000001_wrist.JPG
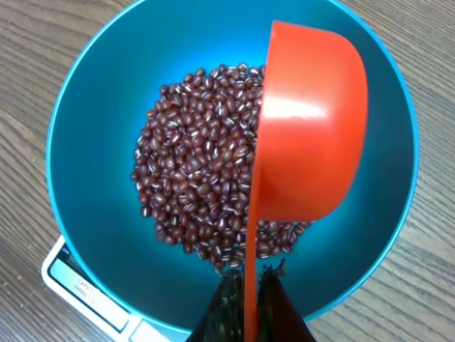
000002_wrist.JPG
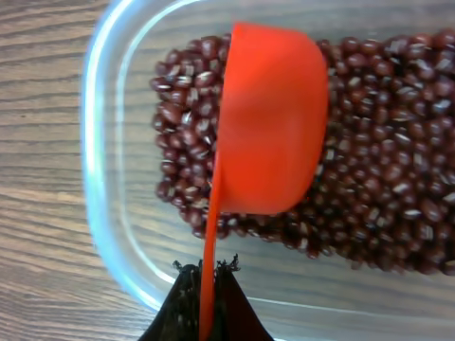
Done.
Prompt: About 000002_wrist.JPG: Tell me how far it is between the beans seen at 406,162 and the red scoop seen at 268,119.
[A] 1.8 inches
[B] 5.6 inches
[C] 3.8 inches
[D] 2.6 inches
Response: D

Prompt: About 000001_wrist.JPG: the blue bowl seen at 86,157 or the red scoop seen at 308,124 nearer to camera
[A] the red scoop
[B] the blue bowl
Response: A

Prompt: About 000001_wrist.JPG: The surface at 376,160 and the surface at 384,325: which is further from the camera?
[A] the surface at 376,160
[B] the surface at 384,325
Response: B

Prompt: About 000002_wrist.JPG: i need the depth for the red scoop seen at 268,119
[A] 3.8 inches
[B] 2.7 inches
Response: A

